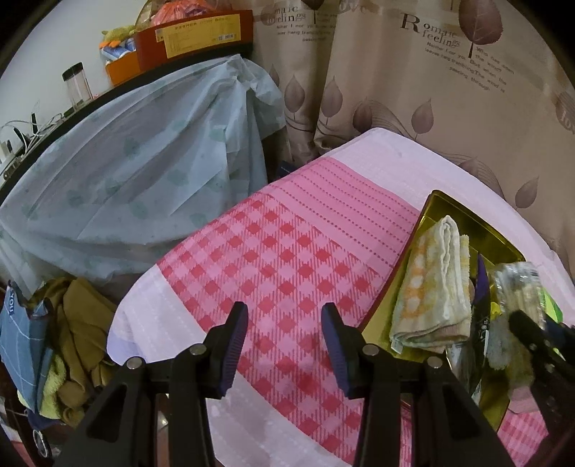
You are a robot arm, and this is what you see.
<question>Tell me how far it is between the folded yellow-white towel seen at (437, 284) and the pink checked tablecloth seen at (288, 259).</question>
<answer>About 144 millimeters</answer>
<question>At what distance from the camera does the pink checked tablecloth seen at (288, 259) appear?</question>
<answer>About 225 millimeters</answer>
<question>Depth reading at the folded yellow-white towel seen at (437, 284)?</question>
<answer>About 140 millimeters</answer>
<question>What's the depth of pixel (311, 221) in this frame?</question>
<answer>About 253 millimeters</answer>
